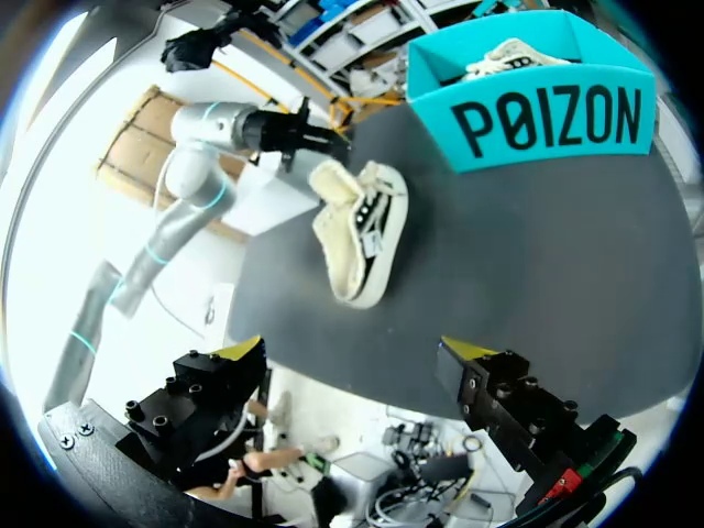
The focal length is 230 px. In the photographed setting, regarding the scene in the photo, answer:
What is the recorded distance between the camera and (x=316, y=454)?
110.4 centimetres

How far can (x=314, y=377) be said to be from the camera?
389 millimetres

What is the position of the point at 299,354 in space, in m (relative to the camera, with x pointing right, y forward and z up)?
(-0.104, 0.435, -0.191)

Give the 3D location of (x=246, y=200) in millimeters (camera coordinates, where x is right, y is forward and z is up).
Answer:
(-278, 564, 158)

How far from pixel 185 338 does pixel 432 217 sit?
5.356 ft

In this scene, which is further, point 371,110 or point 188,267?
point 371,110

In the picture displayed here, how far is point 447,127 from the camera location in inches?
10.10

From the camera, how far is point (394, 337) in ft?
1.04

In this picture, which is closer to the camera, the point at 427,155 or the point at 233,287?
the point at 427,155

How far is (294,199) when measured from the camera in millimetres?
553

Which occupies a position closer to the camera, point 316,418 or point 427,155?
point 427,155

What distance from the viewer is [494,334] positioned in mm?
228

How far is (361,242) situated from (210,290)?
1479mm

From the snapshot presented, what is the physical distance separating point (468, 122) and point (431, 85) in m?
0.19

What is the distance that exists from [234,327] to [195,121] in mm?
624

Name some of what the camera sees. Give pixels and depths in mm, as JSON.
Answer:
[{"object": "shoe", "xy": [358, 227], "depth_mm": 323}]

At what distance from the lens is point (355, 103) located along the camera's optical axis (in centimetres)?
207.7

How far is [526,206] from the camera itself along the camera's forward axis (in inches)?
9.62
